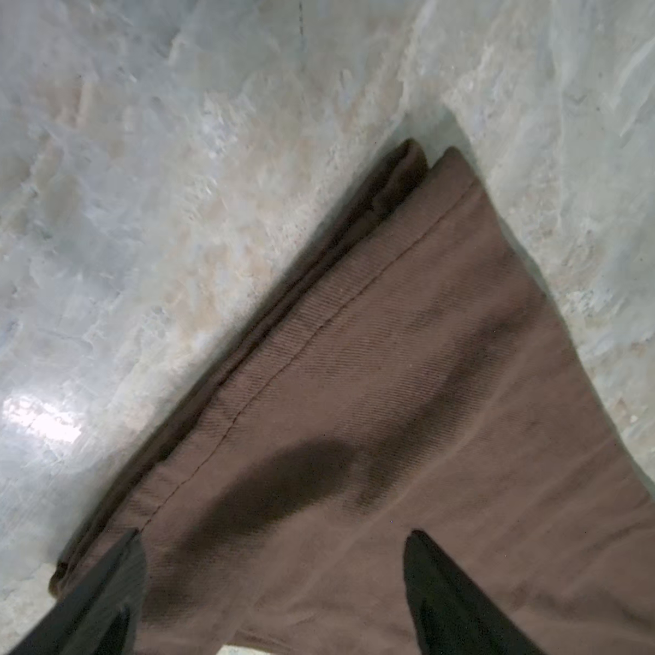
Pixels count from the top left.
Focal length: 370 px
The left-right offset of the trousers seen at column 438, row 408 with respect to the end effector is eight centimetres right.
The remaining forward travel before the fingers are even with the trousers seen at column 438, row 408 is eight centimetres.
